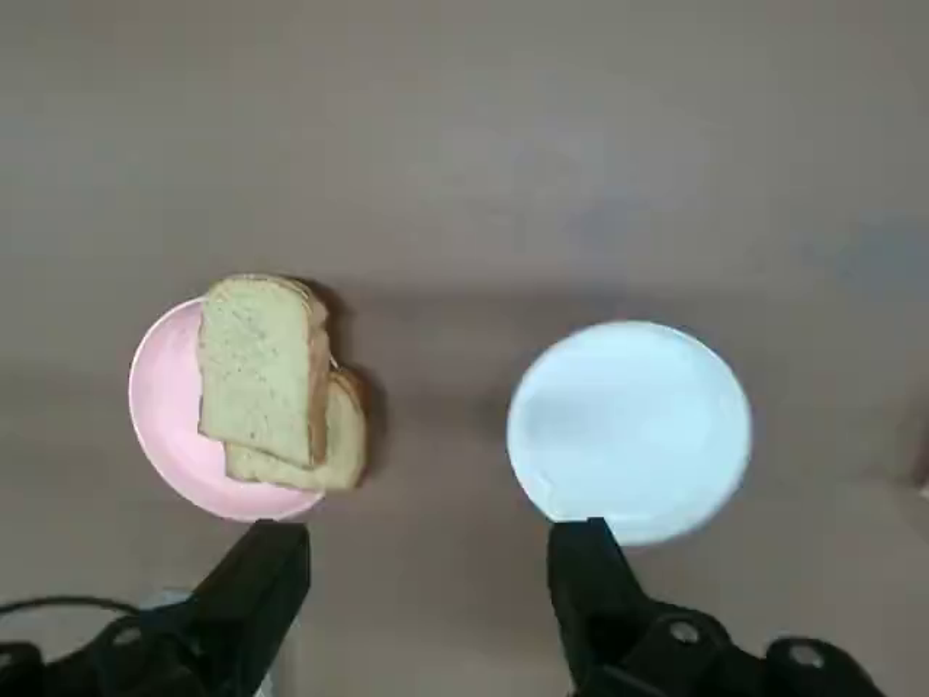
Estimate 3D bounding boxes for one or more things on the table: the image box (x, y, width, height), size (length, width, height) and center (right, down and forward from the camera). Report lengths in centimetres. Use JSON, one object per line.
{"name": "white plate", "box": [507, 321, 245, 224], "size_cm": [18.6, 17.4, 1.7], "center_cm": [13.0, 6.6, 44.8]}

